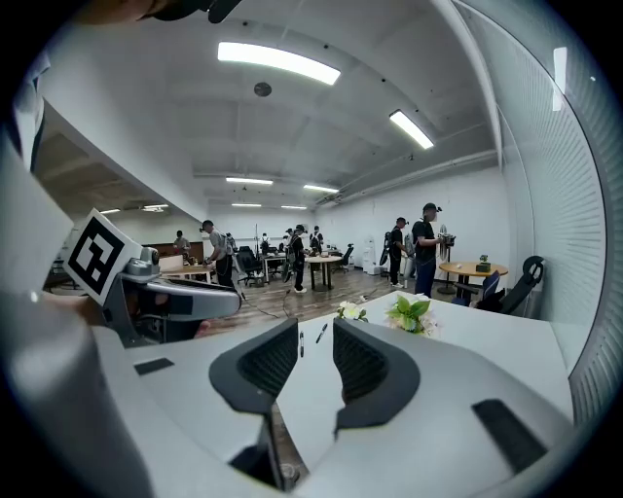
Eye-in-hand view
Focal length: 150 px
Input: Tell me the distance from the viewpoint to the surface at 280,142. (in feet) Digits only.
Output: 10.2
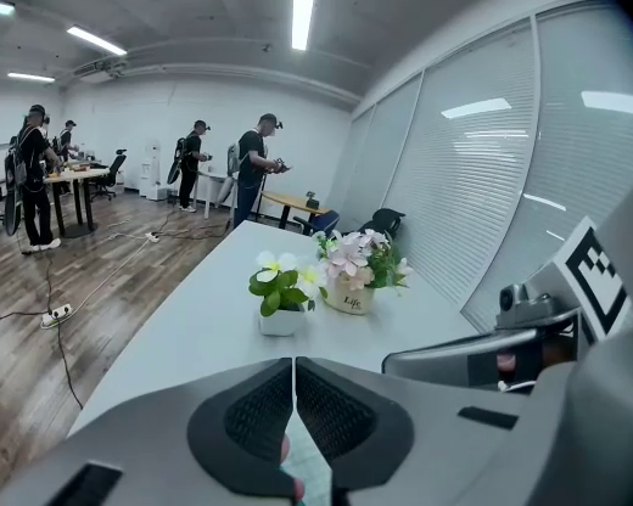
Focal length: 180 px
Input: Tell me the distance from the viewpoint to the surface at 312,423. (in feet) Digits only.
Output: 0.3
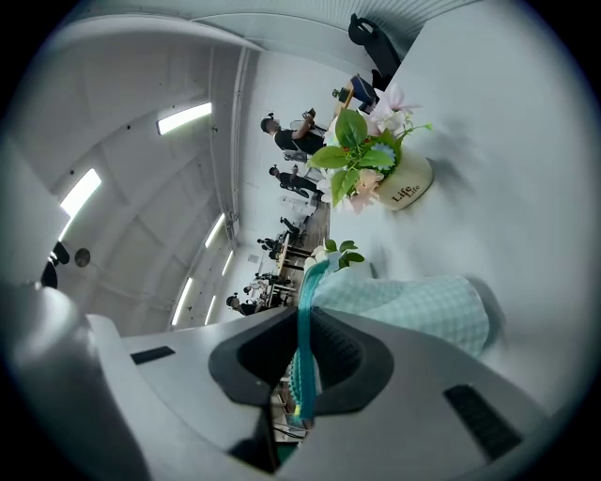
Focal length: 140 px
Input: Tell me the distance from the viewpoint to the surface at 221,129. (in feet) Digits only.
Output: 8.5
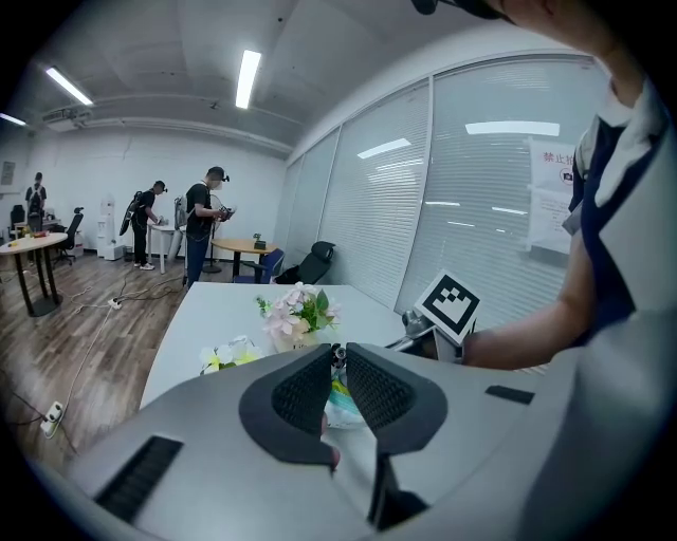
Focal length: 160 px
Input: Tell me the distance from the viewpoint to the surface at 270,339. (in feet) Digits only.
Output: 1.5
